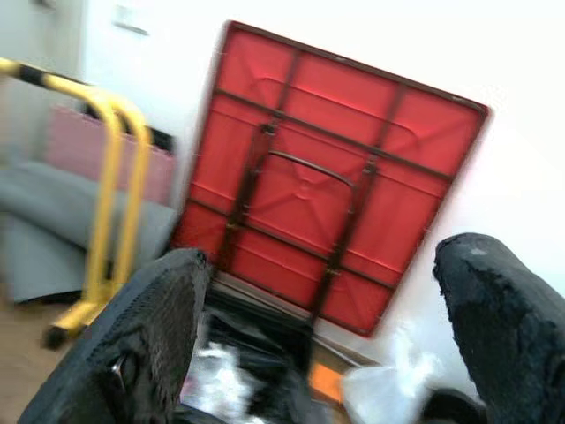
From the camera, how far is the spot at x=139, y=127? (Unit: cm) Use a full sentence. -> In this image, the depth of the spot at x=139, y=127 is roughly 106.3 centimetres.
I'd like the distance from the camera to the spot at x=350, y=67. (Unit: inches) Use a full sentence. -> In camera coordinates, the spot at x=350, y=67 has a depth of 43.7 inches.
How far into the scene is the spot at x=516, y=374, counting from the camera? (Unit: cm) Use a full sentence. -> The spot at x=516, y=374 has a depth from the camera of 6.9 centimetres.
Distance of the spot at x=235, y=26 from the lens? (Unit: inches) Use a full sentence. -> The spot at x=235, y=26 appears at a camera distance of 45.5 inches.
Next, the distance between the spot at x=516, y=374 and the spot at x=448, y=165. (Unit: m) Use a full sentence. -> The direct distance between the spot at x=516, y=374 and the spot at x=448, y=165 works out to 1.162 metres.
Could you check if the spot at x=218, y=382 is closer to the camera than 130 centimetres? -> Yes
